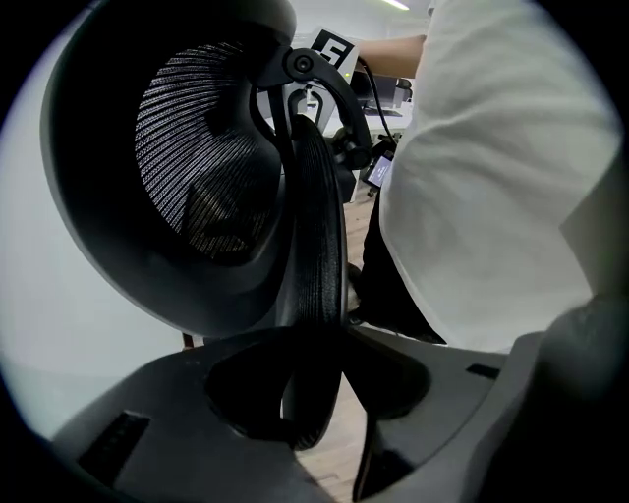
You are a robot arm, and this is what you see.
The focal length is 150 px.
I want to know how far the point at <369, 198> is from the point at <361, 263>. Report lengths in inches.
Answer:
35.5 in.
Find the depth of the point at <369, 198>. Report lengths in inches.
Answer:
68.2 in.
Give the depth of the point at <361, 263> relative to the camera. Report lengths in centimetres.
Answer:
132.9 cm.
